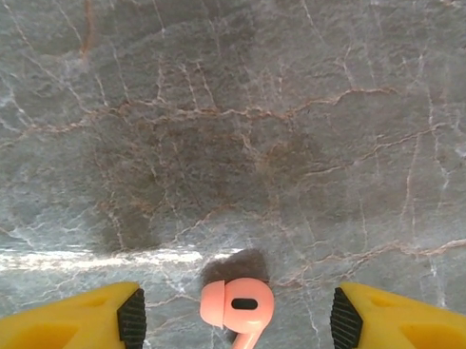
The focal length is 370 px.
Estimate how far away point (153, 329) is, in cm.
11.8
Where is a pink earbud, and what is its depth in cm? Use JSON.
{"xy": [239, 305], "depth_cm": 10.4}
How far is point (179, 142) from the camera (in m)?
0.101
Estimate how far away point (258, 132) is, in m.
0.103
